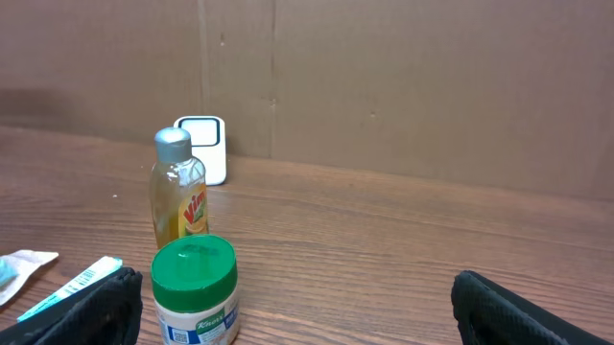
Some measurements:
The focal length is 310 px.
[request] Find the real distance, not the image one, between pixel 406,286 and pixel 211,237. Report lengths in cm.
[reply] Just about 22.2 centimeters.
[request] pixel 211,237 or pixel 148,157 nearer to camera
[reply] Going with pixel 211,237.
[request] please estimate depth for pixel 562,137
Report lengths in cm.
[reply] Estimated at 53.0 centimeters.
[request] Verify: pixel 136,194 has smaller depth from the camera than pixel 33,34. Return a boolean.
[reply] true
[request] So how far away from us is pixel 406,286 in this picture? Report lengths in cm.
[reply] I'd say 34.9 centimeters.
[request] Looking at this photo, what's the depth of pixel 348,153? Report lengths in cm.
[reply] 61.7 centimeters from the camera.
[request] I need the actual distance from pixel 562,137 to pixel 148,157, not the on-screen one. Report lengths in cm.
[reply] About 76.6 centimeters, straight-line.
